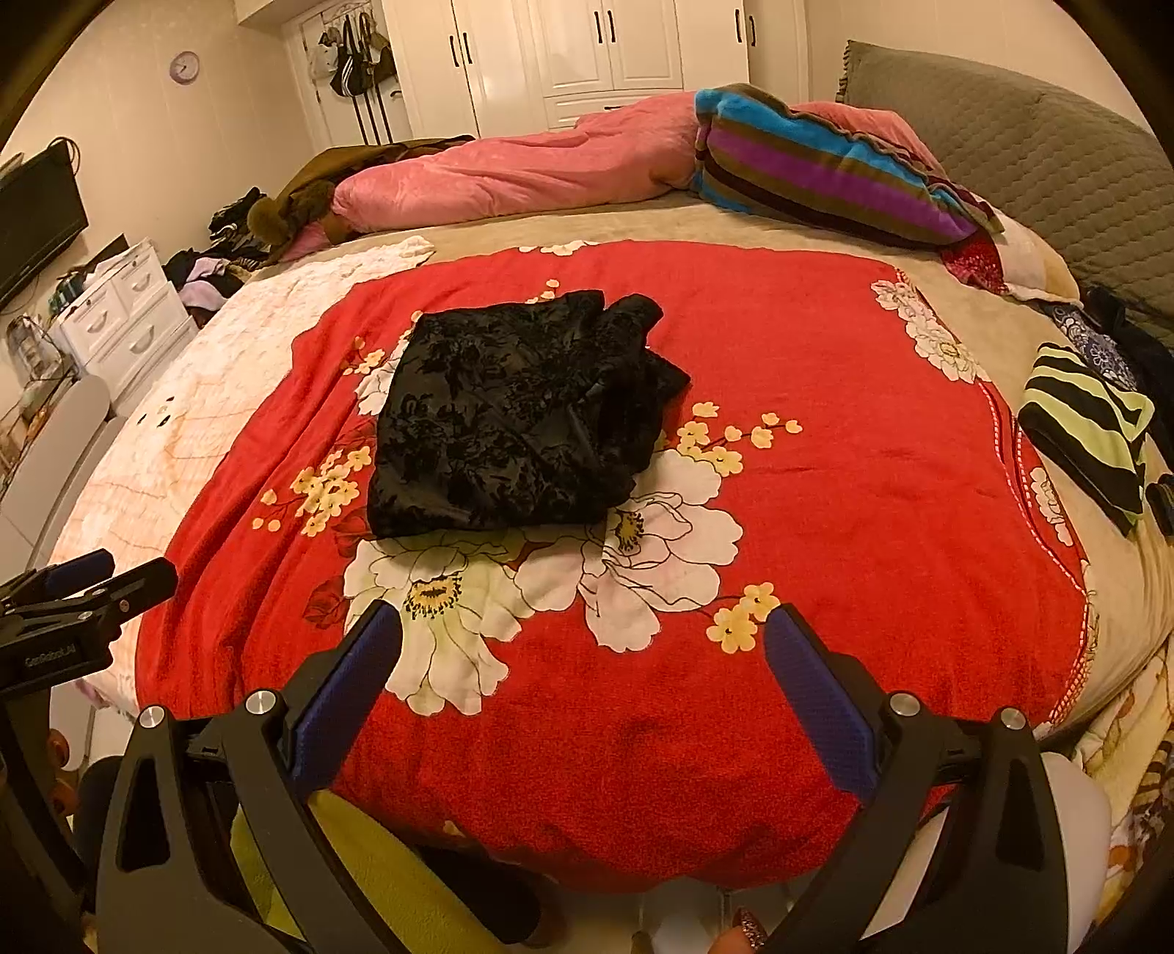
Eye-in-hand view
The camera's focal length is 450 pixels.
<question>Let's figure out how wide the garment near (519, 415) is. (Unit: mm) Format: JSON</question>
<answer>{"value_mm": 210}</answer>
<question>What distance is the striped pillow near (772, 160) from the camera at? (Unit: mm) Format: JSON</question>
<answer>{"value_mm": 559}</answer>
